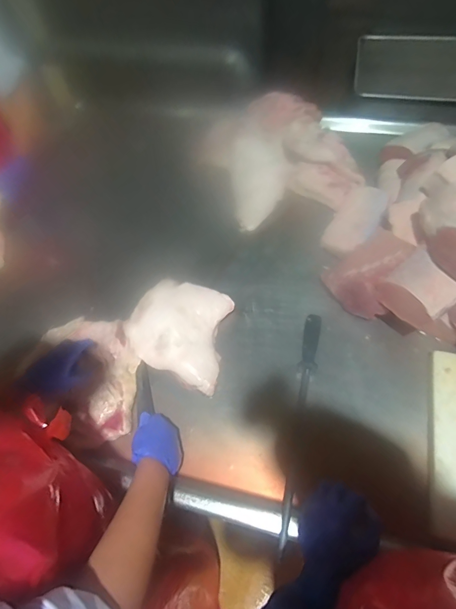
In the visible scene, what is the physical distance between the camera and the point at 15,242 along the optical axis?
0.955 meters

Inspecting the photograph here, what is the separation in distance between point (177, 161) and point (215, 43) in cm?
117.4

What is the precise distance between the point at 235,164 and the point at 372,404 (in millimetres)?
647

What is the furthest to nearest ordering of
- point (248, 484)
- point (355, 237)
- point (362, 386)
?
point (355, 237), point (362, 386), point (248, 484)

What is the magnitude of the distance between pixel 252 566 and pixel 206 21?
7.452ft

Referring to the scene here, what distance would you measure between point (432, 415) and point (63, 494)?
0.577 meters

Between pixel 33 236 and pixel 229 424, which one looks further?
pixel 33 236

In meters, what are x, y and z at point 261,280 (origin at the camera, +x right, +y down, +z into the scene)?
(0.074, -0.052, 0.810)

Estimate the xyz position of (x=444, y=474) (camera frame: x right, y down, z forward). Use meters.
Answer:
(0.338, 0.265, 0.569)

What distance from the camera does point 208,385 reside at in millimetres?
678

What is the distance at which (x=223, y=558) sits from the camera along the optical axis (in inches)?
47.42

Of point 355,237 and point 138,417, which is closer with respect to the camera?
point 138,417

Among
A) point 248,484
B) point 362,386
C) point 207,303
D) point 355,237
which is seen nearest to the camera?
point 248,484

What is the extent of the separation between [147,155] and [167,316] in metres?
0.561

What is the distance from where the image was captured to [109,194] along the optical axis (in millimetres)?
1042

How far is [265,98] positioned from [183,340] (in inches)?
28.14

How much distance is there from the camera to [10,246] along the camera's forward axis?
94.8 centimetres

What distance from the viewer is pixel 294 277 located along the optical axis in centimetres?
82.2

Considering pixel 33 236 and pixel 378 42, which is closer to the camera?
pixel 33 236

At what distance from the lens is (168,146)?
1015mm

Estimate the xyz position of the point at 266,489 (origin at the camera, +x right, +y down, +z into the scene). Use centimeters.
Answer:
(6.2, 30.0, 59.3)

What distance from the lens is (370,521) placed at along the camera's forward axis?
511 mm

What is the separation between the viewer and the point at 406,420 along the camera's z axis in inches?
24.60
